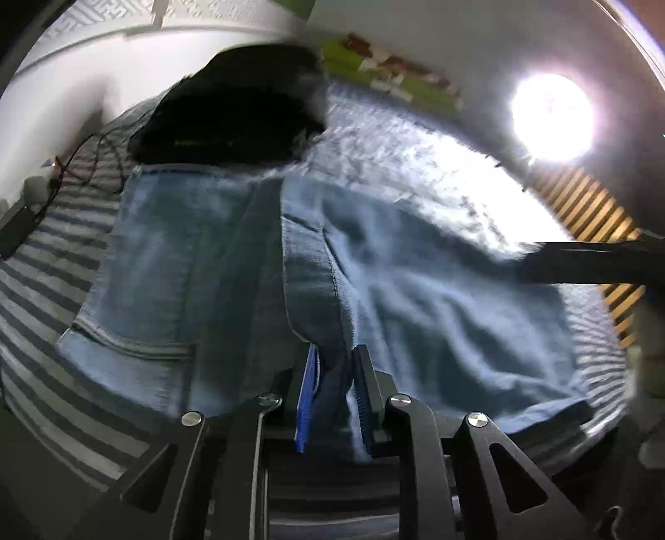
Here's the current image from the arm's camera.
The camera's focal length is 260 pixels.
<question>Tell me which of the spot at (447, 426) and the spot at (426, 209) is more distant from the lens.
a. the spot at (426, 209)
b. the spot at (447, 426)</question>
<answer>a</answer>
<question>Tell me which of the spot at (404, 135) and the spot at (270, 155) is more distant from the lens.
a. the spot at (404, 135)
b. the spot at (270, 155)</question>
<answer>a</answer>
<question>Tell me which of the spot at (212, 223) and the spot at (388, 187) is more distant from the lens.
a. the spot at (212, 223)
b. the spot at (388, 187)</question>
<answer>b</answer>
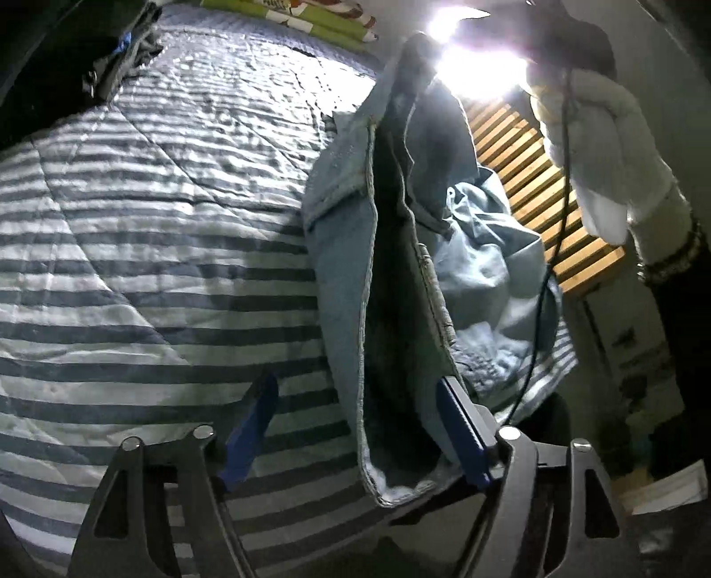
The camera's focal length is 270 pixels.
<question>Tell me which of the spot at (455, 429) and the spot at (196, 415) is more distant from the lens.
a. the spot at (196, 415)
b. the spot at (455, 429)</question>
<answer>a</answer>
<question>Tell me which of the spot at (213, 115) and the spot at (264, 86) is more distant from the lens.
a. the spot at (264, 86)
b. the spot at (213, 115)</question>
<answer>a</answer>
<question>Tell me which of the spot at (285, 121) and the spot at (457, 434) is more distant from the lens.
a. the spot at (457, 434)
b. the spot at (285, 121)</question>
<answer>b</answer>
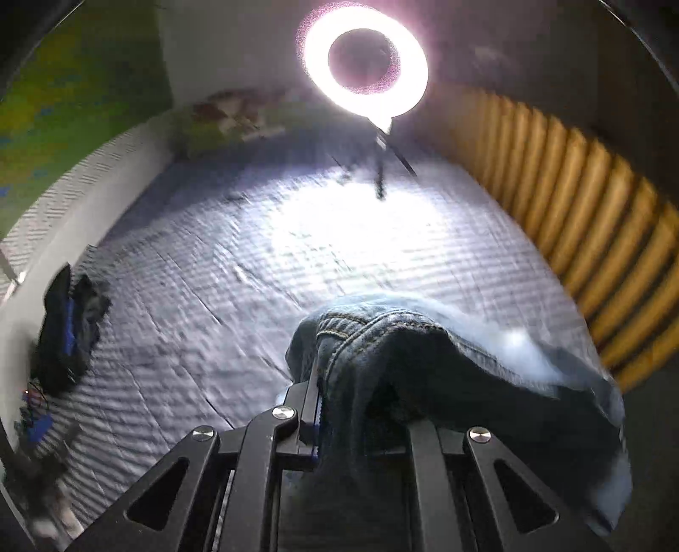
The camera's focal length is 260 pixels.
<question>Tell me which of the spot at (476, 240) and the spot at (185, 131) is more distant from the lens.
a. the spot at (185, 131)
b. the spot at (476, 240)</question>
<answer>a</answer>
<question>Tell me which of the spot at (367, 226) and the spot at (299, 102) is more distant from the lens.
a. the spot at (367, 226)
b. the spot at (299, 102)</question>
<answer>b</answer>
<question>Tell me which of the spot at (242, 263) and the spot at (203, 230) is more distant from the lens.
a. the spot at (242, 263)
b. the spot at (203, 230)</question>
<answer>b</answer>
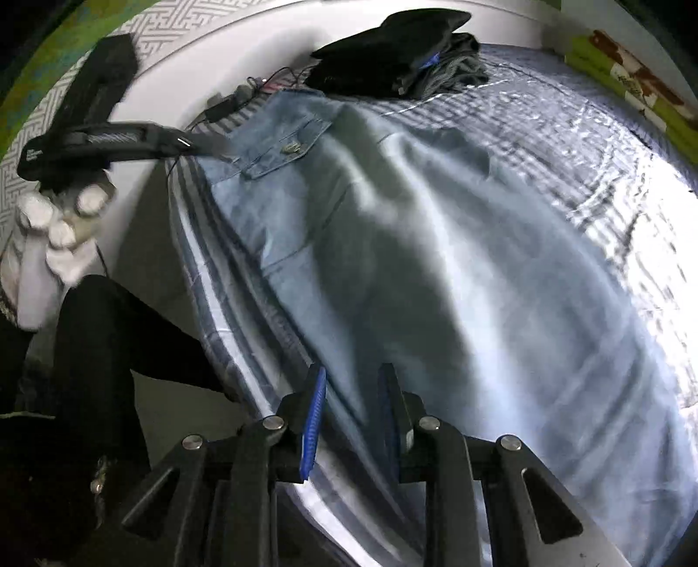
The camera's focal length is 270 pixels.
<question>Tell me which of the spot at (453, 124) and the spot at (335, 148) is more distant from the lens.
a. the spot at (453, 124)
b. the spot at (335, 148)</question>
<answer>a</answer>
<question>Tell me which of the spot at (364, 174) and the spot at (250, 153) is more distant from the lens.
a. the spot at (250, 153)
b. the spot at (364, 174)</question>
<answer>a</answer>
<question>Tell me which of the spot at (536, 323) and the spot at (538, 418) is more distant from the lens.
a. the spot at (536, 323)
b. the spot at (538, 418)</question>
<answer>a</answer>
